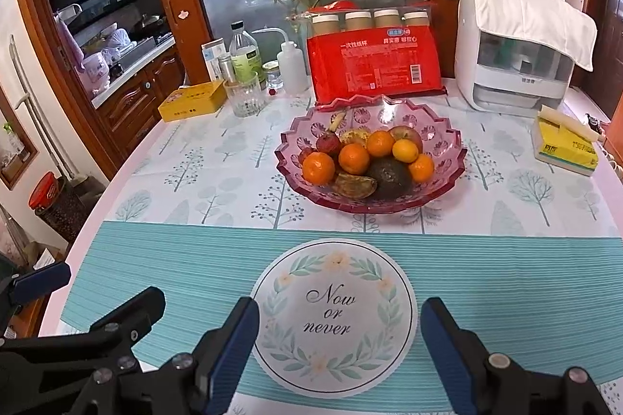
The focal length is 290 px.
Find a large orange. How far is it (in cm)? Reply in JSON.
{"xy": [318, 167], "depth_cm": 38.9}
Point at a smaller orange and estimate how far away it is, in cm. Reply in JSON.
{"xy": [353, 158], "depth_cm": 39.5}
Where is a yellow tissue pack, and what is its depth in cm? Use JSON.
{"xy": [556, 145], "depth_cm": 41.7}
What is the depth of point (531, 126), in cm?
50.0
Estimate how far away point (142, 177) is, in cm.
53.8
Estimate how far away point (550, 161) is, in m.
0.45
